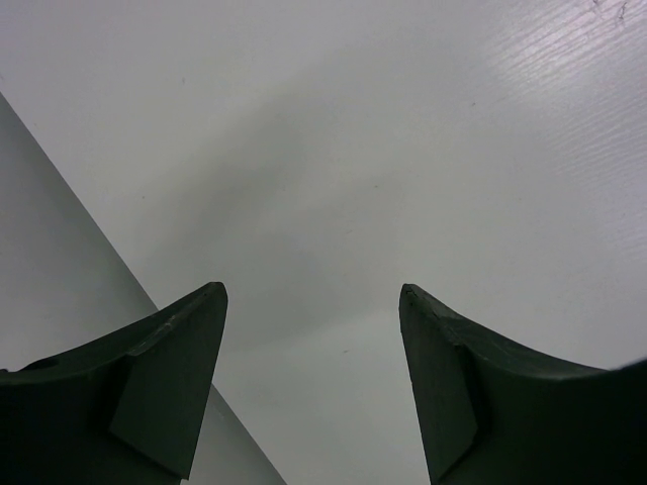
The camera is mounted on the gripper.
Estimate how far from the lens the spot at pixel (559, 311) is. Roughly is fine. Roughly 25cm from the viewpoint.
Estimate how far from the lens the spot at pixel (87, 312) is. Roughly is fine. Roughly 37cm from the viewpoint.
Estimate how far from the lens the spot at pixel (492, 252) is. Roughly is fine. Roughly 24cm from the viewpoint.
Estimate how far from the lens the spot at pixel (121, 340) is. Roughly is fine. Roughly 9cm from the viewpoint.
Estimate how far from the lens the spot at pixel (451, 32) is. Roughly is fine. Roughly 21cm from the viewpoint.
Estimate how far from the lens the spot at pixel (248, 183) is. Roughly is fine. Roughly 27cm from the viewpoint.
